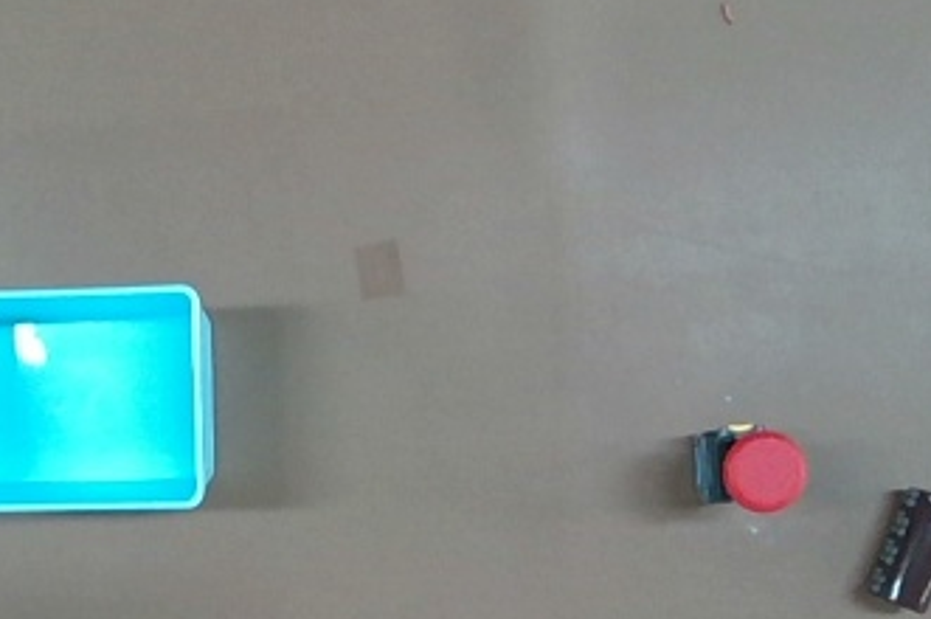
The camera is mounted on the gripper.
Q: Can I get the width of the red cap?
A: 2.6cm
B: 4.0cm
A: B: 4.0cm
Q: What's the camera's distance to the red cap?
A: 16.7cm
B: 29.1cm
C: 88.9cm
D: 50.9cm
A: D: 50.9cm
